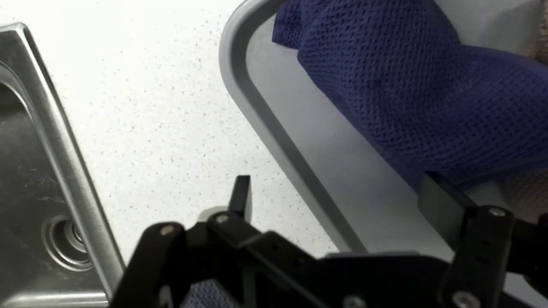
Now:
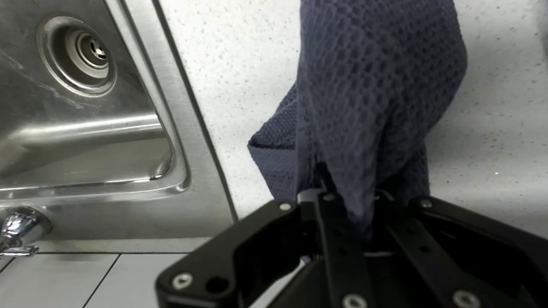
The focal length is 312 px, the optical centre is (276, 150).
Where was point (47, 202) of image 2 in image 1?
out of view
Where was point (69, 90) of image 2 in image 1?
[60, 264]
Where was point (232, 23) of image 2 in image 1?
hidden
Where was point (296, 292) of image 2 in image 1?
on the gripper
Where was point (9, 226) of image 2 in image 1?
out of view
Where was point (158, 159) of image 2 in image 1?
out of view
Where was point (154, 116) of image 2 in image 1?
hidden
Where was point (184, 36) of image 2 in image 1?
hidden
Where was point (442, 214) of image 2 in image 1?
on the gripper
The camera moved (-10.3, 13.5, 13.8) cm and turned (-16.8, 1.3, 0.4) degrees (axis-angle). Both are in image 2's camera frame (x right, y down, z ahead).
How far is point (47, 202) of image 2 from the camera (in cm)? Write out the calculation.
Same point in image 1: out of view, so can't triangulate
Estimated depth: about 42.9 cm
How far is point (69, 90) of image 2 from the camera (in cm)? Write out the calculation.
Same point in image 1: (60, 264)
Lens distortion: small
Without the rotation = (60, 264) rotated by (16.8, -1.3, -0.4) degrees = (63, 170)
Disparity in y = 170 - 90 = 80 px
Pixels from centre = 170 - 150 = 20 px
Depth = (focal length * move down - pixels from centre * move ahead) / disparity = (312 * 13.5 - 20 * 13.8) / 80 = (4212 - 276) / 80 = 3936 / 80 = 49.2 cm
